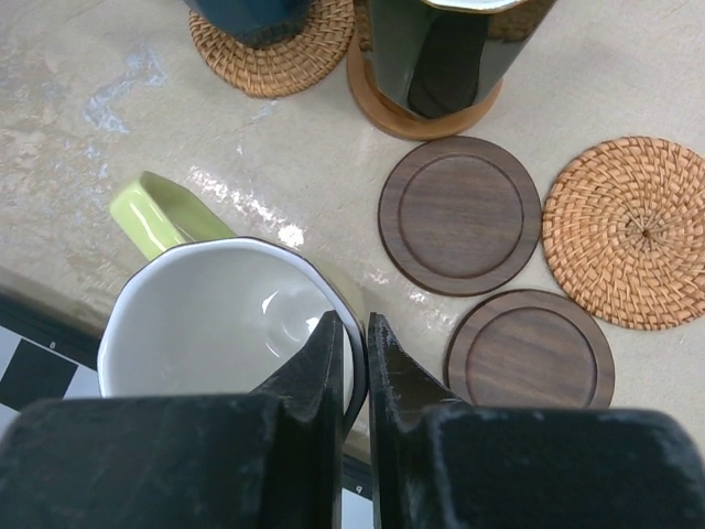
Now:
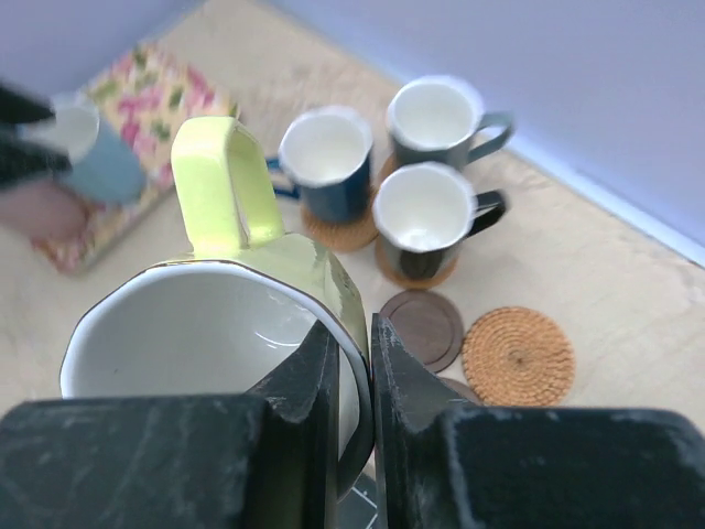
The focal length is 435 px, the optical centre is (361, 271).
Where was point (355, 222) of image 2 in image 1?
[300, 29]
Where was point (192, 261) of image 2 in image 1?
moved
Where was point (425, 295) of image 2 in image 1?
[460, 147]
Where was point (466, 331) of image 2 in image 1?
[543, 198]
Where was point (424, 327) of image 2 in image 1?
[469, 206]
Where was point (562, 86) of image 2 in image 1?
out of view
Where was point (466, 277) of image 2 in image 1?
[525, 99]
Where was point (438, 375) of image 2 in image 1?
[508, 286]
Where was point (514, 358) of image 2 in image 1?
[637, 231]
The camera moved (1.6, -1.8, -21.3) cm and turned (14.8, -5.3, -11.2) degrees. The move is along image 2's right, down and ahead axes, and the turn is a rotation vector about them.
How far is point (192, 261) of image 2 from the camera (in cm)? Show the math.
Match in image 1: it moved, so can't triangulate
Depth ≈ 11.1 cm
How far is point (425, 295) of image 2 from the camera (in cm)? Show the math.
Match in image 1: (460, 147)
Lens distortion: small
With the camera's turn undone = (460, 147) rotated by (-14.8, 5.3, 11.2) degrees = (511, 285)
Shift in x = 511 - 425 = 86 px
Pixels from centre = 511 - 361 = 150 px
Depth = (focal length × move right - pixels from centre × move ahead) / shift = (435 × 1.6 - 150 × (-21.3)) / 86 = (696 - (-3195)) / 86 = 3891 / 86 = 45.2 cm
